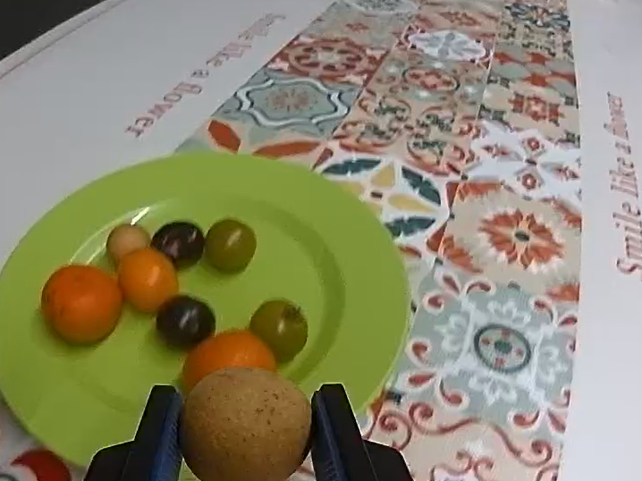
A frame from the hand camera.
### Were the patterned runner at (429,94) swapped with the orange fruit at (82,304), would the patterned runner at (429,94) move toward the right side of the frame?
no

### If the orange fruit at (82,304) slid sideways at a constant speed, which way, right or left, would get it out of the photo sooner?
left

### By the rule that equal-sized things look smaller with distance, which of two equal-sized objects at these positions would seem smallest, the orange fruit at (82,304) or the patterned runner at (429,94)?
the patterned runner

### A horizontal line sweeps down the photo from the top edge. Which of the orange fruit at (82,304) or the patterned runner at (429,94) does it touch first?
the patterned runner

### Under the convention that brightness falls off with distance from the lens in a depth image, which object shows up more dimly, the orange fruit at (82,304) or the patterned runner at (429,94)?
the patterned runner

